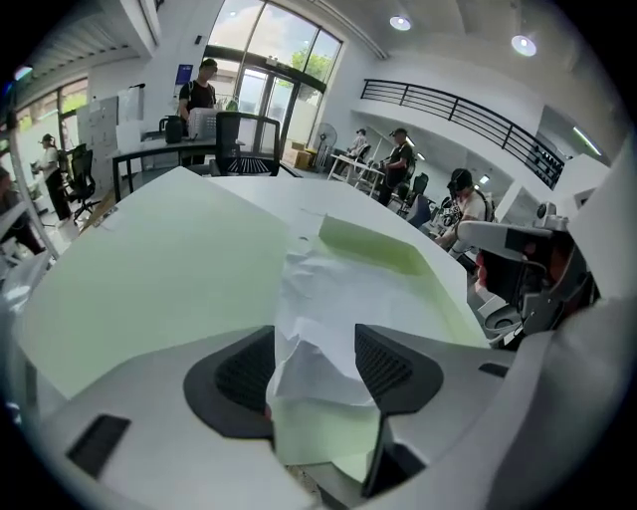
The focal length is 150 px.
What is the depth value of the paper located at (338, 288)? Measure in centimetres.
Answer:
approximately 22.6 centimetres
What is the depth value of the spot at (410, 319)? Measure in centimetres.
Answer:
approximately 21.5 centimetres
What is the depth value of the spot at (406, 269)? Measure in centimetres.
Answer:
approximately 30.7 centimetres
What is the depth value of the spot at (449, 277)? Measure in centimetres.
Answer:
approximately 36.9 centimetres
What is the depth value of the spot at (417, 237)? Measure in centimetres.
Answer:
approximately 51.8 centimetres
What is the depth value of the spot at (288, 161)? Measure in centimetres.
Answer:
approximately 431.0 centimetres
